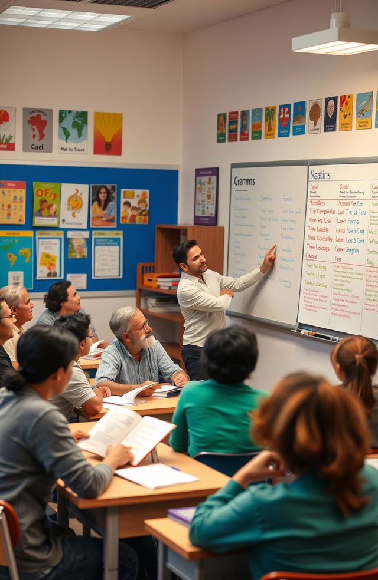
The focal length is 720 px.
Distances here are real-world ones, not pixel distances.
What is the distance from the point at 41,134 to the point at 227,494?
196 inches

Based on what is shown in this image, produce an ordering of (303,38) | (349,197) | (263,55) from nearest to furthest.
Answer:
1. (303,38)
2. (349,197)
3. (263,55)

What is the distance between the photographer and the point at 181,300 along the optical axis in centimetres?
538

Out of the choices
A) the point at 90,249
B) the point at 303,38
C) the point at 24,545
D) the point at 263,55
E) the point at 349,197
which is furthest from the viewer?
the point at 90,249

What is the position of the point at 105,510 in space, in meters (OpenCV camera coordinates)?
(-0.29, 0.76, 2.47)

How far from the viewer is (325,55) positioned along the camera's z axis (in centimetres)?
495

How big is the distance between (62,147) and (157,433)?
14.0 ft

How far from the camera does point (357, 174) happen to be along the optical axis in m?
4.66

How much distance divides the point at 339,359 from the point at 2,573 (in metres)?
1.51

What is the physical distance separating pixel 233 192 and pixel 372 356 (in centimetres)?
338

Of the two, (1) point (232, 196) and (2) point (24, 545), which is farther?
(1) point (232, 196)

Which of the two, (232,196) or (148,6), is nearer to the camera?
(148,6)

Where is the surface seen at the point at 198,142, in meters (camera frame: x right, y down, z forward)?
(0.09, -1.36, 6.64)

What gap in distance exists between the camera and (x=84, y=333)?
11.9 ft

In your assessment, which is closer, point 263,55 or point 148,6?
point 148,6

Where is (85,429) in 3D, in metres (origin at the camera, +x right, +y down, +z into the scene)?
(-0.46, 0.62, 3.18)

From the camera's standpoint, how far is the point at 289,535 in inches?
68.1

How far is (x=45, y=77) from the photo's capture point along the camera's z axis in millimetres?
6281

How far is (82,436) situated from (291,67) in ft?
11.6

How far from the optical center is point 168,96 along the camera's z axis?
6.84 metres

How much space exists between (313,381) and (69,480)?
0.96 meters

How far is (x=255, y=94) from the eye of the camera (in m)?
5.75

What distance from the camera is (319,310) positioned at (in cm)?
499
